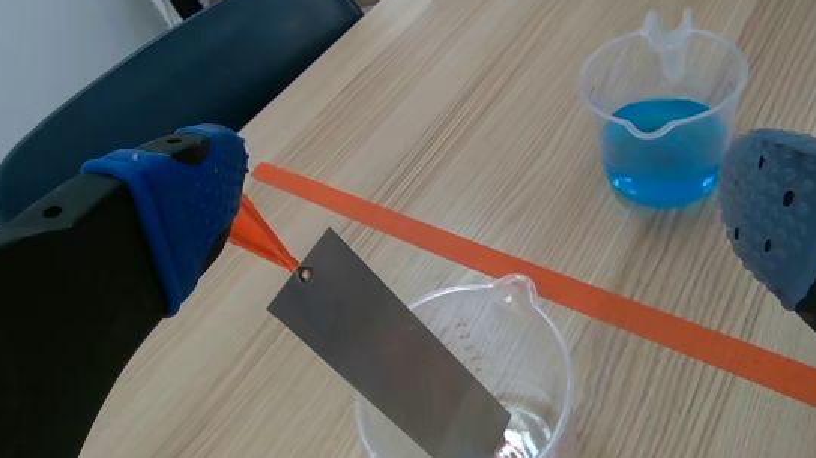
What's the spatial distance between the jug at (660,89) and the strip at (768,368)?
Options: 0.190 metres | 1.273 metres | 0.358 metres | 0.675 metres
Answer:
0.190 metres
Which one is less deep in the scene, the jug at (660,89) or the strip at (768,368)?
Options: the jug | the strip
Answer:
the strip
Check whether the width of the jug at (660,89) is under 0.05 metres.
Options: Yes | No
Answer:
No
